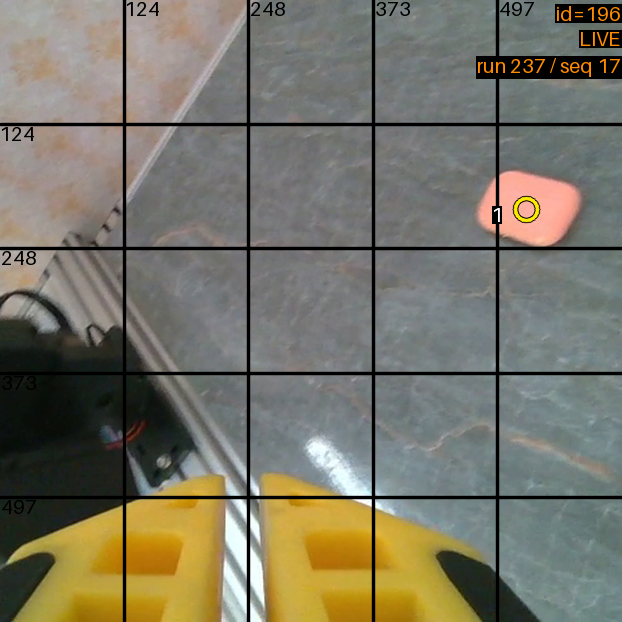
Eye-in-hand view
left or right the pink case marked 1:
right
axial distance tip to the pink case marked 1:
27 centimeters
